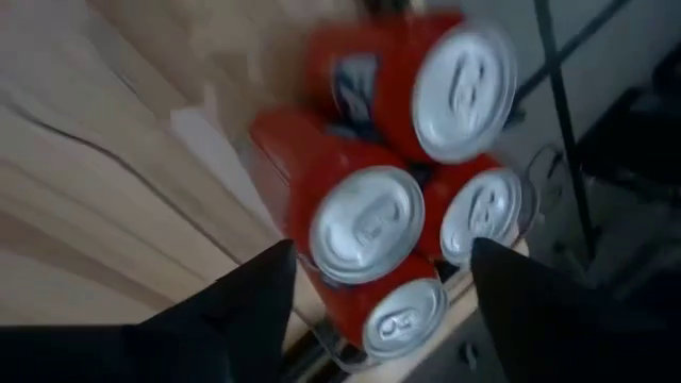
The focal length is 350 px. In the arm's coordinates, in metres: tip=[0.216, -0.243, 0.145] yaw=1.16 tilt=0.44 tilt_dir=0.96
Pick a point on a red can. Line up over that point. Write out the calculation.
Red can: pixel (348, 201)
Going straight down, the gripper lands at: (339, 211)
Error right in the image: about 0.005 m
Error up in the image: about 0.003 m
Image right, in the arm's axes = (cos(yaw), sin(yaw)) = (cos(1.16), sin(1.16)) = (0.399, 0.917)
Image up, in the arm's axes = (-sin(yaw), cos(yaw)) = (-0.917, 0.399)
Move = error right * image right + error up * image up = 0.005 * (0.399, 0.917) + 0.003 * (-0.917, 0.399) = (-0.001, 0.006) m
New position = tip + move = (0.216, -0.243) + (-0.001, 0.006) = (0.215, -0.237) m
Length of the move = sqrt((-0.001)^2 + 0.006^2) = 0.006 m
Lined up before the move (within 0.02 m)? 0.006 < 0.02, so yes
